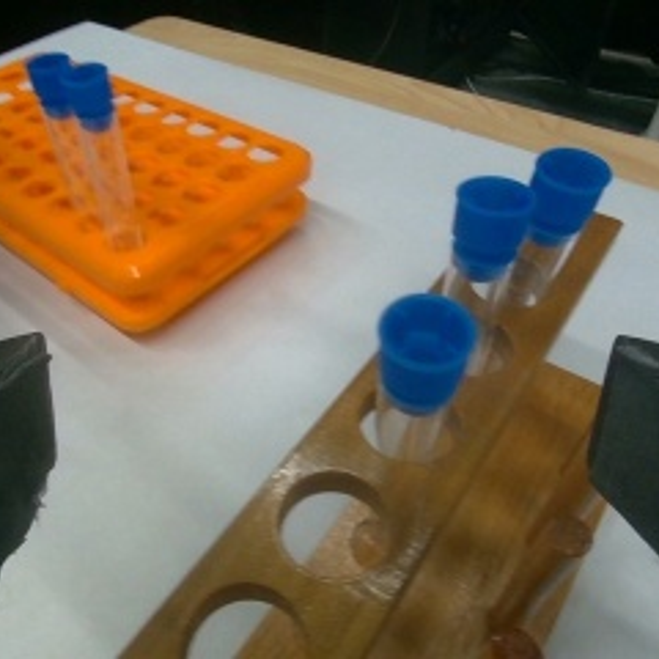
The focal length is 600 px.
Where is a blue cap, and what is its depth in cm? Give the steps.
Location: (429, 322)
Endpoints: (428, 295), (428, 413)
Size in the image = 413 - 295 = 118 px
Physical size ~ 2.1 cm
Depth = focal length * physical size / size in the image = 600 * 2.1 / 118 = 10.7 cm
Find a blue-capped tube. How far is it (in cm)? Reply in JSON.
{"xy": [89, 81], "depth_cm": 19.7}
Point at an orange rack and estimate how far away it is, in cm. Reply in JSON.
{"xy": [218, 171], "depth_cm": 28.6}
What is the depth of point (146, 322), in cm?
26.1
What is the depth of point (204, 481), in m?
0.224
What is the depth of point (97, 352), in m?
0.274
